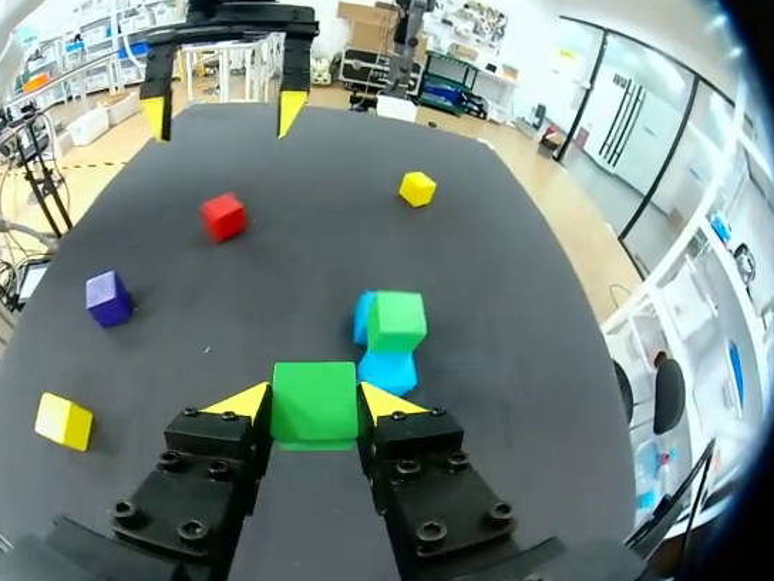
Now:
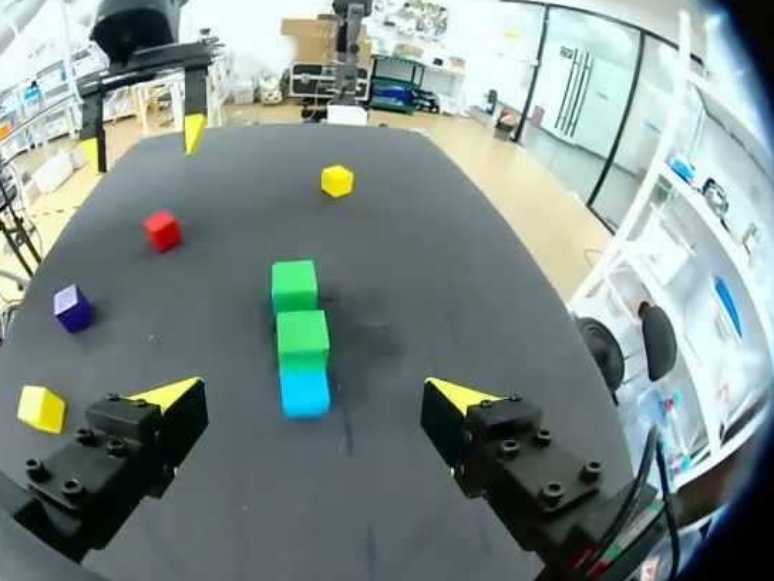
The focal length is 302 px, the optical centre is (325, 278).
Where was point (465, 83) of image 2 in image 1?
[516, 93]
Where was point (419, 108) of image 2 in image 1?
[466, 112]
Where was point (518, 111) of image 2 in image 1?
[564, 131]
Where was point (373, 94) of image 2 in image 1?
[423, 90]
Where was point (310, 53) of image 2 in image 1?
[365, 40]
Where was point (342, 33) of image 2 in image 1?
[402, 25]
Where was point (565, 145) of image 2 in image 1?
[605, 174]
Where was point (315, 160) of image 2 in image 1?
[391, 160]
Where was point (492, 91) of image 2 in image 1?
[541, 106]
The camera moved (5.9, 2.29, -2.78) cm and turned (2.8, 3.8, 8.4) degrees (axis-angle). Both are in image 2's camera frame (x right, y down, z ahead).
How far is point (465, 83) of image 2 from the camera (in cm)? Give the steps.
Same point in image 1: (516, 93)
Lens distortion: too large to triangulate
Depth by eye ~ 353.2 cm
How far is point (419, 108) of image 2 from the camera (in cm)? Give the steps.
Same point in image 1: (466, 112)
Lens distortion: too large to triangulate
Depth by eye ~ 357.7 cm
